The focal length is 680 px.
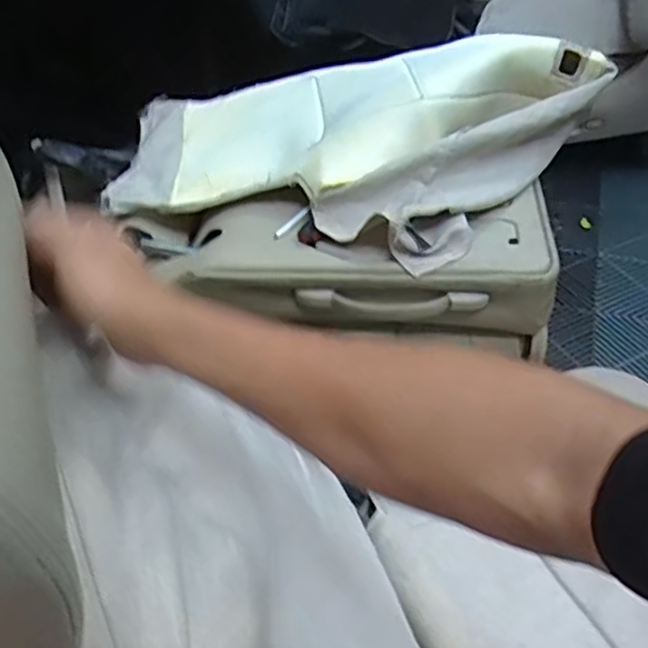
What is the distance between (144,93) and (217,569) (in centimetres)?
220.8

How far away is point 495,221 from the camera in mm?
920

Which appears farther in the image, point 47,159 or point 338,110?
point 47,159

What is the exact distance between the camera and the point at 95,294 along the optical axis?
380 millimetres

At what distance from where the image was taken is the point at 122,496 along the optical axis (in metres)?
0.401

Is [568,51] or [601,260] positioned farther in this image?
[601,260]

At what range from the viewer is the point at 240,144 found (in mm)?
1083

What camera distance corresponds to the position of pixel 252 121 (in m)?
1.130

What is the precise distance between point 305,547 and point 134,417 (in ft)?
0.681

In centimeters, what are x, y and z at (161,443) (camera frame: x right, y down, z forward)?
(-11.0, 8.1, 46.2)

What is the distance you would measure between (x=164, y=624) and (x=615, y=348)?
1164 mm

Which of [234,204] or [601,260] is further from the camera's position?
[601,260]

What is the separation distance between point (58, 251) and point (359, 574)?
47.2cm

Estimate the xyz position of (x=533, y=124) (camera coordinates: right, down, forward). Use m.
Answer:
(0.288, -0.274, 0.941)

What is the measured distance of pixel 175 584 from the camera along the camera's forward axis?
0.377 m

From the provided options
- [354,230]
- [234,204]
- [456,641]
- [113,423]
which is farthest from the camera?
[234,204]

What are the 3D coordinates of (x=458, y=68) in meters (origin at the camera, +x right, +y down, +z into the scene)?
(0.187, -0.355, 0.951)

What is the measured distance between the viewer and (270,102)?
115.5cm

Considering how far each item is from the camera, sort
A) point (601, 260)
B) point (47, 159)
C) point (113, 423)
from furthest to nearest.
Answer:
point (601, 260)
point (47, 159)
point (113, 423)

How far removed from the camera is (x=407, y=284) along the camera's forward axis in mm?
882

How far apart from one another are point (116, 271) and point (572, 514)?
10.38 inches

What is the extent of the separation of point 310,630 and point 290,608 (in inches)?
1.31

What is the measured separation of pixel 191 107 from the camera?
47.49 inches
